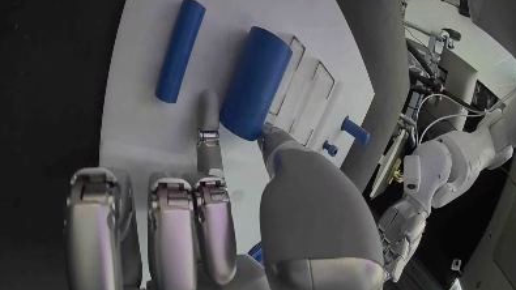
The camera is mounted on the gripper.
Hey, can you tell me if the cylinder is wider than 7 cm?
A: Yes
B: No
B
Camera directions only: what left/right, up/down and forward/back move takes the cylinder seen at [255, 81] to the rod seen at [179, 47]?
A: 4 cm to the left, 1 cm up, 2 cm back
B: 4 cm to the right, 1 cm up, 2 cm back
A
